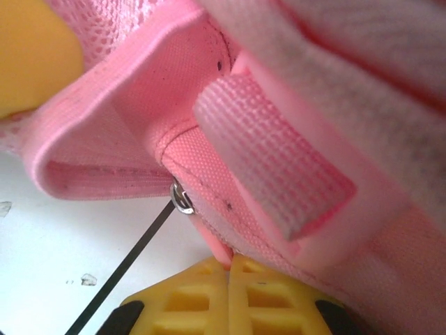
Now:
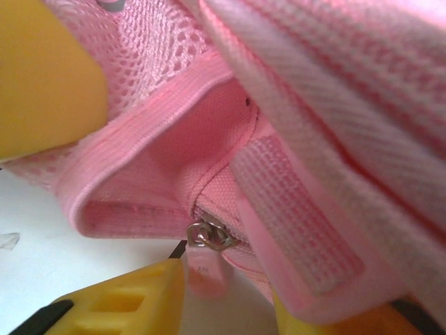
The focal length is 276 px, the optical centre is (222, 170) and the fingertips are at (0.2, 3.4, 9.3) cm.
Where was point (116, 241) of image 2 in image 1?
[96, 204]
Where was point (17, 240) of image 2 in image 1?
[9, 208]
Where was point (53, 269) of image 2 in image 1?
[44, 234]
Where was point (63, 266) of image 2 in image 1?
[53, 231]
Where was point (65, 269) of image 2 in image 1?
[55, 234]
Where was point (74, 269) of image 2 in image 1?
[62, 234]
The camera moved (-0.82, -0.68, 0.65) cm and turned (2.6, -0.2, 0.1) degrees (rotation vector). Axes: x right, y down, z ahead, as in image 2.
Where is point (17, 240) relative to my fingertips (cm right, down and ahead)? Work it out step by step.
Match in image 1: (9, 208)
Lens distortion: small
With the camera's turn undone = (9, 208) rotated by (-2.6, 0.2, -0.1) degrees = (9, 221)
Parallax in y = 221 − 240 = -19 px
Pixels from centre = 221 − 170 = 51 px
Depth = (focal length × move down − pixels from centre × move ahead) ÷ parallax = (276 × (-0.68) − 51 × 0.65) ÷ (-19) = (-187.68 − 33.15) ÷ (-19) = -220.83 ÷ (-19) = 11.6 cm
Right of the camera = (x − centre x) × depth ÷ focal length = (17 − 222) × 11.6 ÷ 276 = -8.6 cm
Down from the camera = (y − centre y) × depth ÷ focal length = (240 − 170) × 11.6 ÷ 276 = 2.9 cm
Offset = (right, down, depth) − fingertips = (-8.6, 2.9, 11.6) − (0.2, 3.4, 9.3) = (-8.8, -0.5, 2.3) cm
Is that point where the fingertips would close? no
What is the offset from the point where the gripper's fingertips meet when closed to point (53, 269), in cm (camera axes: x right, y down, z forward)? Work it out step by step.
Match in image 1: (44, 234)
Lens distortion: small
With the camera's turn undone = (44, 234) rotated by (-2.6, 0.2, -0.1) degrees = (43, 248)
Parallax in y = 248 − 269 = -21 px
Pixels from centre = 248 − 170 = 78 px
Depth = (focal length × move down − pixels from centre × move ahead) ÷ parallax = (276 × (-0.68) − 78 × 0.65) ÷ (-21) = (-187.68 − 50.7) ÷ (-21) = -238.38 ÷ (-21) = 11.4 cm
Right of the camera = (x − centre x) × depth ÷ focal length = (53 − 222) × 11.4 ÷ 276 = -7.0 cm
Down from the camera = (y − centre y) × depth ÷ focal length = (269 − 170) × 11.4 ÷ 276 = 4.1 cm
Offset = (right, down, depth) − fingertips = (-7.0, 4.1, 11.4) − (0.2, 3.4, 9.3) = (-7.2, 0.7, 2.1) cm
Is that point where the fingertips would close? no
